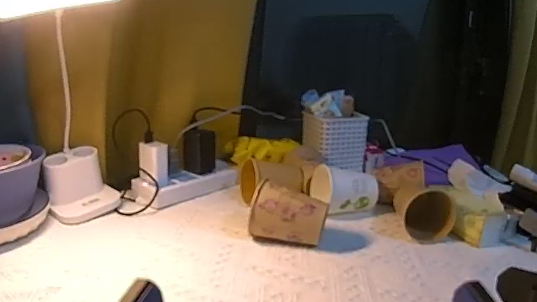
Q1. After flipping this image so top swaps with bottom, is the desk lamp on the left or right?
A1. left

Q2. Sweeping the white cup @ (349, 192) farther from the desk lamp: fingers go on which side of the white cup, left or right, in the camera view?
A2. left

